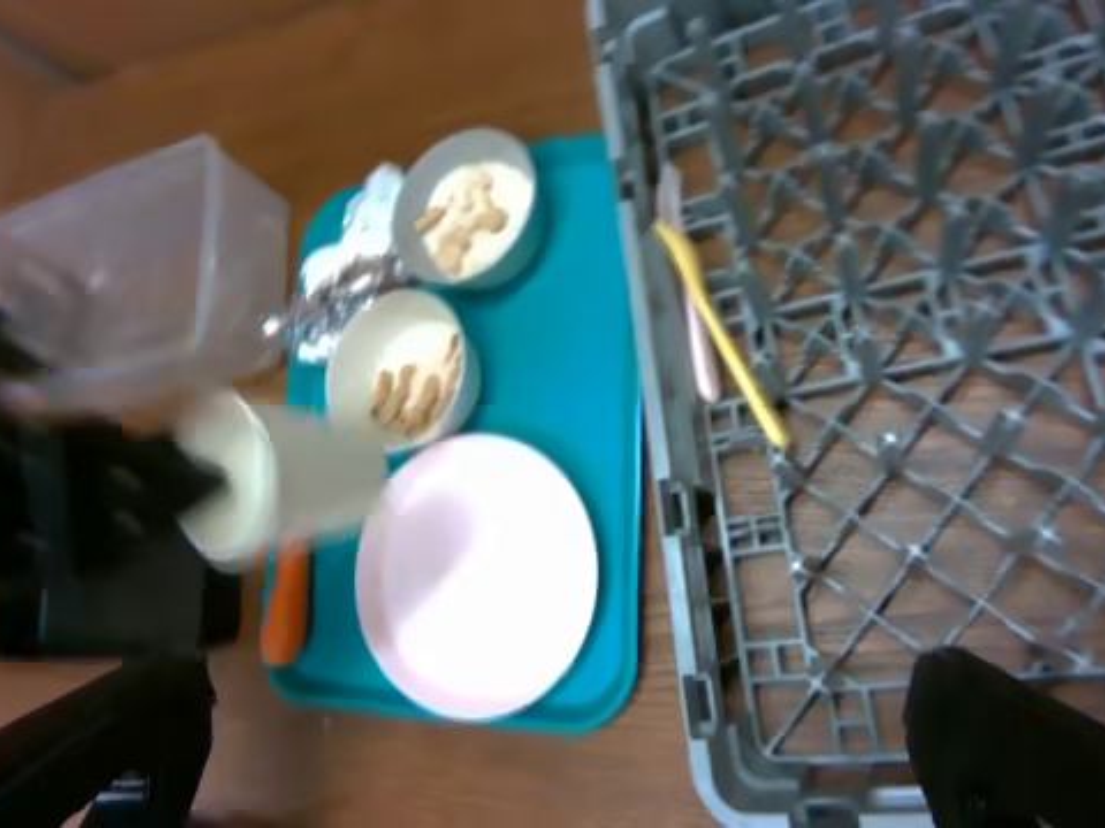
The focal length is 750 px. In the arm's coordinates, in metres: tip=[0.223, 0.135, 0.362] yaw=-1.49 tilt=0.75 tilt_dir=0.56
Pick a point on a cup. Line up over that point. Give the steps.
Cup: pixel (305, 470)
Where the gripper would land: (812, 602)
Offset right in the picture ≈ -0.203 m
Offset up in the picture ≈ 0.061 m
Picture right, in the arm's axes = (cos(yaw), sin(yaw)) = (cos(-1.49), sin(-1.49)) = (0.081, -0.997)
Picture up, in the arm's axes = (-sin(yaw), cos(yaw)) = (0.997, 0.081)
Move = offset right × picture right + offset up × picture up = -0.203 × (0.081, -0.997) + 0.061 × (0.997, 0.081) = (0.044, 0.207) m
Target = tip + move = (0.223, 0.135) + (0.044, 0.207) = (0.267, 0.342) m
Length of the move = √(0.044² + 0.207²) = 0.212 m
Lined up before the move (within 0.02 m)? 0.212 ≥ 0.02, so no
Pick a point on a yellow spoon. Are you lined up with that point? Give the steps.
Yellow spoon: pixel (680, 249)
Where the gripper would land: (812, 602)
Offset right in the picture ≈ -0.058 m
Offset up in the picture ≈ 0.204 m
Picture right, in the arm's axes = (cos(yaw), sin(yaw)) = (cos(-1.49), sin(-1.49)) = (0.081, -0.997)
Picture up, in the arm's axes = (-sin(yaw), cos(yaw)) = (0.997, 0.081)
Move = offset right × picture right + offset up × picture up = -0.058 × (0.081, -0.997) + 0.204 × (0.997, 0.081) = (0.199, 0.074) m
Target = tip + move = (0.223, 0.135) + (0.199, 0.074) = (0.422, 0.209) m
Length of the move = √(0.199² + 0.074²) = 0.212 m
Lined up (within 0.02 m)? 0.212 ≥ 0.02, so no
